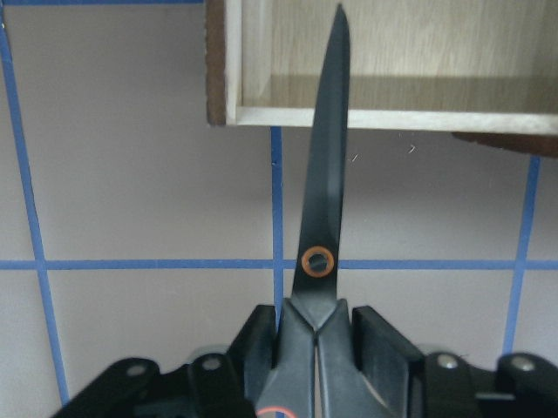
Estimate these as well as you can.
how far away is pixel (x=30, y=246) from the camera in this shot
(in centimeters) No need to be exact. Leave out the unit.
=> 40
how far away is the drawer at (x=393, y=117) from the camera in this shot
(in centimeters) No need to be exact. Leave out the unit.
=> 24
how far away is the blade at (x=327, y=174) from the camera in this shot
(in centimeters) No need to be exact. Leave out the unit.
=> 14
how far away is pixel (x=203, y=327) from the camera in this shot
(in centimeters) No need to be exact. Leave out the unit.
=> 42
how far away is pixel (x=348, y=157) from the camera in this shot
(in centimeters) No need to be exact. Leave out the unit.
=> 38
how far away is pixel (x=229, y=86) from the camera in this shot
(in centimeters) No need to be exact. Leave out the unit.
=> 23
